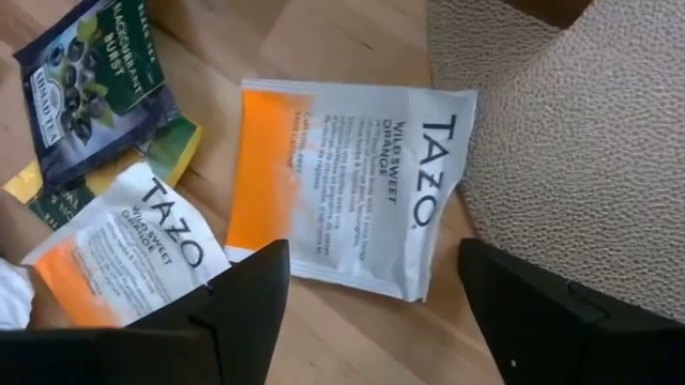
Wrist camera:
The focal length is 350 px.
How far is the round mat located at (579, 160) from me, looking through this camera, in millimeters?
roughly 92 mm
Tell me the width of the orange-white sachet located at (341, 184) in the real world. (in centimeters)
roughly 6.8 cm
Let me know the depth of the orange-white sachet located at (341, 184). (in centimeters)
roughly 10.5 cm
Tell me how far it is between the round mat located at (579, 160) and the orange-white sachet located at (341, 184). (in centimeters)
roughly 6.5 cm
